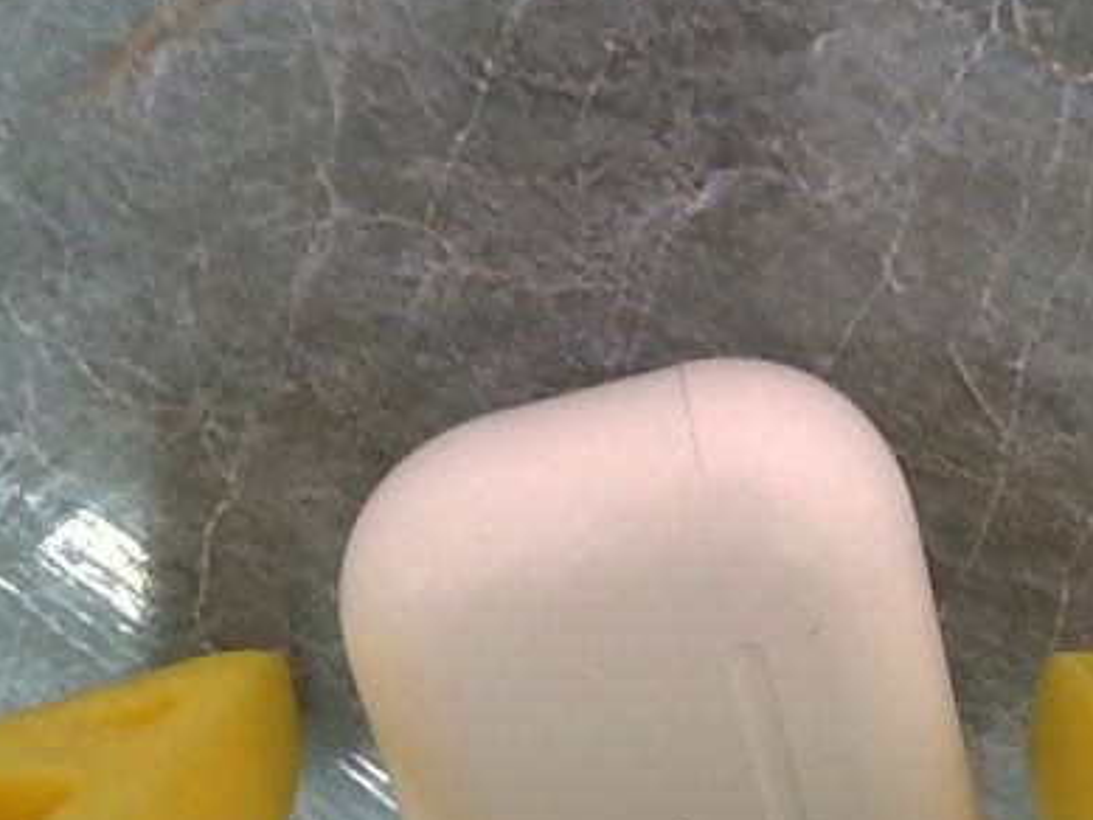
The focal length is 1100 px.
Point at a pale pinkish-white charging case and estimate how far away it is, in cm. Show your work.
Pixel: (644, 641)
Edge pixels: (386, 756), (940, 645)
Span in pixels = √((940 - 386)² + (756 - 645)²) = 565 px
True span ≈ 4.2 cm
Distance = focal length · true span / span in pixels = 1100 · 4.2 / 565 = 8.2 cm
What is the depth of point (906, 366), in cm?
9.4
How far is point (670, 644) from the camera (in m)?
0.08
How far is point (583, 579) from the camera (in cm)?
7.6
